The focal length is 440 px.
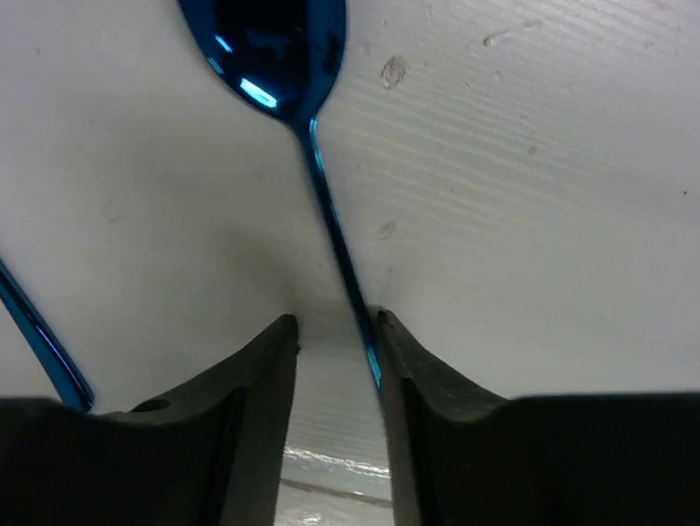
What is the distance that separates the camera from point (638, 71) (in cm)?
12.5

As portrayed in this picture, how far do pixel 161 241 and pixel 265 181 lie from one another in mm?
41

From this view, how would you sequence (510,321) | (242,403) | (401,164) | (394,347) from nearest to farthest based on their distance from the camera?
(242,403) → (394,347) → (401,164) → (510,321)

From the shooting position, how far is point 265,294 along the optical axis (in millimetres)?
150

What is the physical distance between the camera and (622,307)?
0.15 metres

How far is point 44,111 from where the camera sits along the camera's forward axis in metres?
0.13

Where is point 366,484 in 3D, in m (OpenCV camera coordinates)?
(0.007, 0.094, 0.184)

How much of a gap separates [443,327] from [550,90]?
0.273 feet

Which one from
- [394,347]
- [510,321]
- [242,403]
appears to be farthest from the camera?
[510,321]

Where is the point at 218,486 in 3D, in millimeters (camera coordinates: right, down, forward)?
(-23, 38, 74)

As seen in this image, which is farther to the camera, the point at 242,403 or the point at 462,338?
the point at 462,338

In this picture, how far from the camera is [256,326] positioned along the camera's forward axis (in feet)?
0.51

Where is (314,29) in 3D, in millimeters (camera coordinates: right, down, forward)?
(-10, -62, 116)

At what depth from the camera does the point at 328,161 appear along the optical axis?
0.438 feet

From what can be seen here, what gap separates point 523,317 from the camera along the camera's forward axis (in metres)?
0.15

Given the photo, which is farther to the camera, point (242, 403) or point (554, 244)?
point (554, 244)

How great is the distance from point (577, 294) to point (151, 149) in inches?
5.85

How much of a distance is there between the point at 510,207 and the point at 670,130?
0.05m

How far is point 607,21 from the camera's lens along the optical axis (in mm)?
120

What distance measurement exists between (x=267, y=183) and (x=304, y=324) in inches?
2.00

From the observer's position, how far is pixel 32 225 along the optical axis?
0.14 metres
